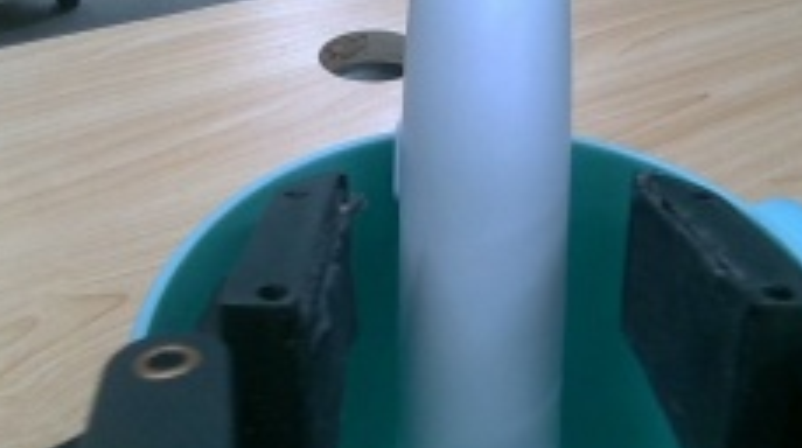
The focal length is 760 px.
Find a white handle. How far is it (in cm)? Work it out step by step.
Pixel: (481, 208)
Edge pixels: (397, 192), (569, 192)
Size in the image = 569 − 397 = 172 px
Physical size ≈ 2.1 cm
Distance from the camera = focal length × physical size ÷ size in the image = 760 × 2.1 ÷ 172 = 9.3 cm
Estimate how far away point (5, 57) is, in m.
0.346
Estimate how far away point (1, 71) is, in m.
0.335
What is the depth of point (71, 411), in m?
0.198
